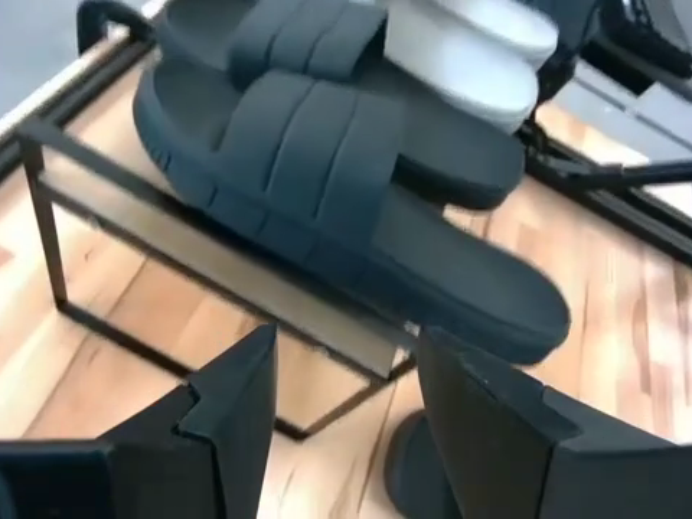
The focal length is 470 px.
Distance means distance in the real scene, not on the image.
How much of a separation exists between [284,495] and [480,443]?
0.292 metres

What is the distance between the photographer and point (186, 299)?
356 millimetres

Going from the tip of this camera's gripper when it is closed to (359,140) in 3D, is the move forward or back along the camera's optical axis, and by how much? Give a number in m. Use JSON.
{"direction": "forward", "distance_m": 0.077}

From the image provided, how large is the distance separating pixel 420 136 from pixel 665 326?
42.7cm

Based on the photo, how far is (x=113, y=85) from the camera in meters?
0.429

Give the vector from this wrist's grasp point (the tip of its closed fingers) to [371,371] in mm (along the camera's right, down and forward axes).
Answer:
(11, 36, 124)

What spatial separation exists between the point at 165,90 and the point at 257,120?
0.174 feet

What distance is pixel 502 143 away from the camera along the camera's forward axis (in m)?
0.318

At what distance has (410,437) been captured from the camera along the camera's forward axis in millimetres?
354

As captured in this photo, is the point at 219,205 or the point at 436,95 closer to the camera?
the point at 219,205

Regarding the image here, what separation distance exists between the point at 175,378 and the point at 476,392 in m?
0.296

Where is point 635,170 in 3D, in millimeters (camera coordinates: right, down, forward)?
(315, -97, 538)

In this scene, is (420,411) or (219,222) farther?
(420,411)

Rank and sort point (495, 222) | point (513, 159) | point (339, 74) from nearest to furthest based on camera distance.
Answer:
point (339, 74) < point (513, 159) < point (495, 222)

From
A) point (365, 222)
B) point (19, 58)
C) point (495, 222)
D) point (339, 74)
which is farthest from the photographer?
point (19, 58)

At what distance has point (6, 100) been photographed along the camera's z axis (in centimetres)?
124.4

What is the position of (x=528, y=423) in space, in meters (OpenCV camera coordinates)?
(0.024, 0.022, 0.065)

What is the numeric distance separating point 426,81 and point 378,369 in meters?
0.204

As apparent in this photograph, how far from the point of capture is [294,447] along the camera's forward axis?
0.345 metres

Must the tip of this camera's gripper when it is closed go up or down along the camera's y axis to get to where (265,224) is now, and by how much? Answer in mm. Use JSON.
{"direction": "up", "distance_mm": 34}

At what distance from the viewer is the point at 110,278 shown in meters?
0.340

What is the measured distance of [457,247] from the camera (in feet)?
0.750

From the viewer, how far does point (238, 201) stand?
184mm

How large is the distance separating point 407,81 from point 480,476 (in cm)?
28.4

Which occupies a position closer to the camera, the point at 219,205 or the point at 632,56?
the point at 219,205

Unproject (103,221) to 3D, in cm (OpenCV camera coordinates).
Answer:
(-11.9, -1.9, 21.9)

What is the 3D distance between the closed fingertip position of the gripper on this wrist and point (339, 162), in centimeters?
9.2
